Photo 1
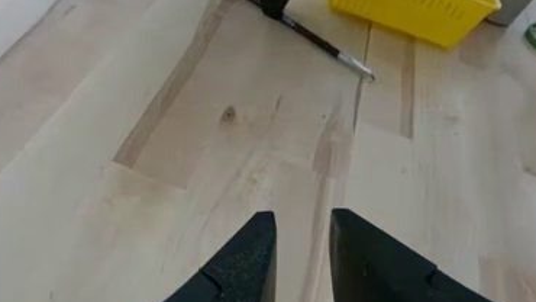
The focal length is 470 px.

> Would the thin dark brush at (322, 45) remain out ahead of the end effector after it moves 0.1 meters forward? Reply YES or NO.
YES
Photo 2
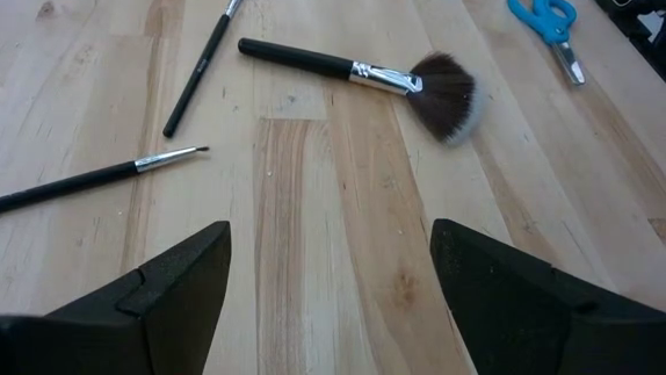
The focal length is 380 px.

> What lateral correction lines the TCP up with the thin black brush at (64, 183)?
Left: 0.114 meters
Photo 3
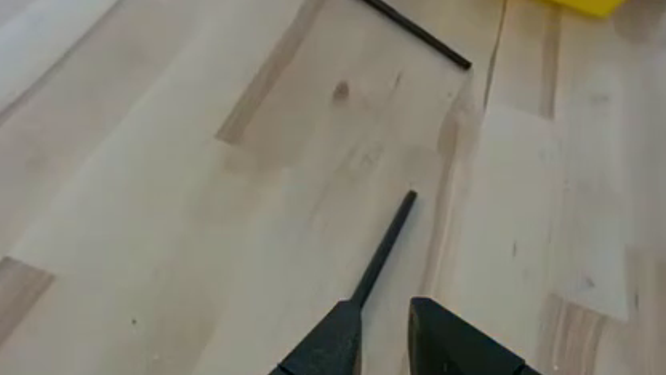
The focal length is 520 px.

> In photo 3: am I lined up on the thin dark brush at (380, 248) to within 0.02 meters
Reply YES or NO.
NO
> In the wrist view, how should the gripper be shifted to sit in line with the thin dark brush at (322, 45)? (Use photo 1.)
Right: 0.039 meters / up: 0.002 meters
